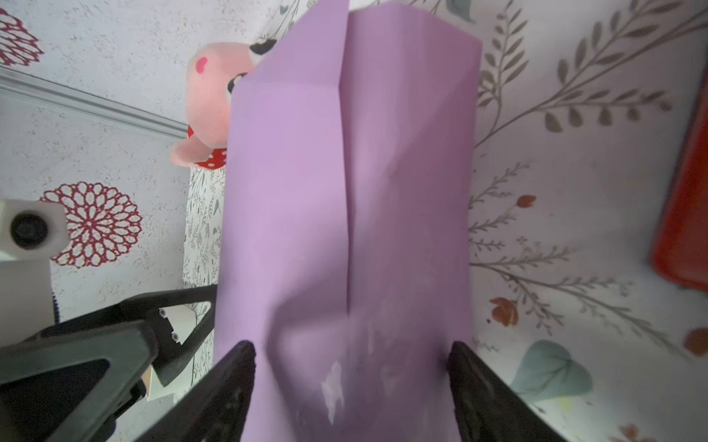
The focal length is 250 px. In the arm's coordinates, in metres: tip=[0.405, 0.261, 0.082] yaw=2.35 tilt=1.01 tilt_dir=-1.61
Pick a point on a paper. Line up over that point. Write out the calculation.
Paper: at (345, 286)
Going straight down, the gripper lands at: (432, 329)
Gap right in the image ≈ 0.011 m (measured in the arm's xy plane; from this camera angle, the point appears left of the landing spot)
Gap up in the image ≈ 0.026 m
Image right, in the arm's axes = (cos(yaw), sin(yaw)) = (cos(2.35), sin(2.35)) = (-0.703, 0.711)
Image up, in the arm's axes = (-sin(yaw), cos(yaw)) = (-0.711, -0.703)
Move = gap right × image right + gap up × image up = 0.011 × (-0.703, 0.711) + 0.026 × (-0.711, -0.703) = (-0.026, -0.010) m
Target = tip + move = (0.405, 0.261) + (-0.026, -0.010) = (0.379, 0.251) m
Length of the move = √((-0.026)² + (-0.010)²) = 0.028 m
Lined up already (within 0.02 m)? 0.028 ≥ 0.02, so no
